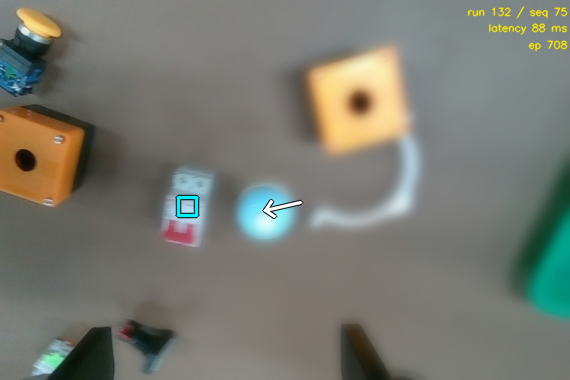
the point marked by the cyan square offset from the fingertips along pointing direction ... 0.213 metres
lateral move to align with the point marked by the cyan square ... 0.049 metres to the left
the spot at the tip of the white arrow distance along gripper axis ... 0.239 metres
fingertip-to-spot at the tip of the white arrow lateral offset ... 0.027 metres to the right
